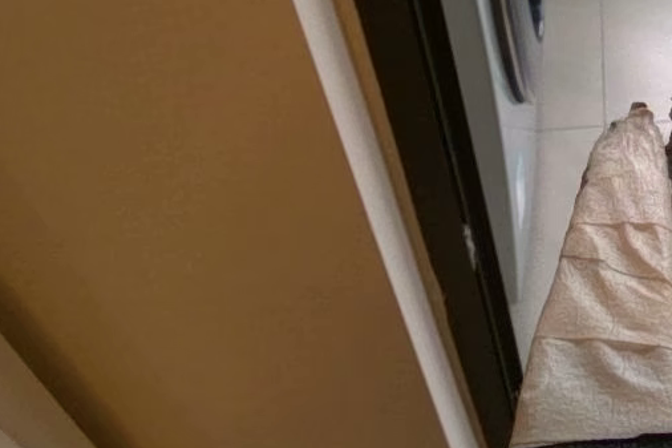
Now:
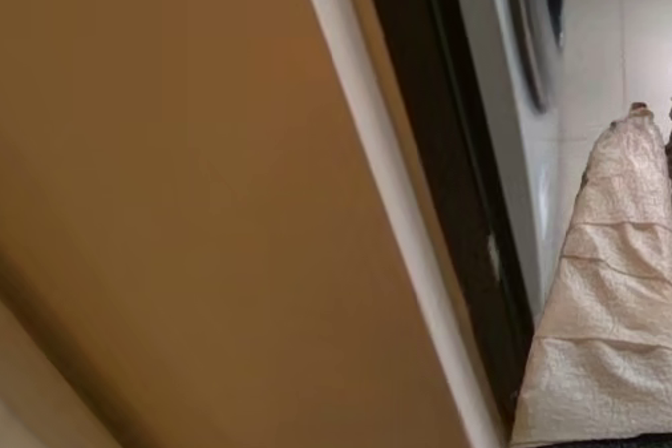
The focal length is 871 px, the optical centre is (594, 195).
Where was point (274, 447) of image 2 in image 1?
[246, 438]
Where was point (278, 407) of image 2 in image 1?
[250, 398]
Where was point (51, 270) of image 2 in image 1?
[17, 258]
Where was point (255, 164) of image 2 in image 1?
[228, 152]
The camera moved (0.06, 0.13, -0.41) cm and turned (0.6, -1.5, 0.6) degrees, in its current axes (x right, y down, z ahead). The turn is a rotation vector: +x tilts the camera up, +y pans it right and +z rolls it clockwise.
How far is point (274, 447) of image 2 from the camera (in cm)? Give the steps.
Match in image 1: (246, 438)
Lens distortion: small
With the camera's turn undone = (246, 438) rotated by (-0.6, 1.5, -0.6) degrees = (274, 449)
Parallax in y = 449 − 447 = 2 px, too small to triangulate
Depth ≈ 64.4 cm
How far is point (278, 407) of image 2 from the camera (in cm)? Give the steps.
Match in image 1: (250, 398)
Lens distortion: small
With the camera's turn undone = (250, 398) rotated by (-0.6, 1.5, -0.6) degrees = (277, 409)
Parallax in y = 409 − 407 = 2 px, too small to triangulate
Depth ≈ 61.3 cm
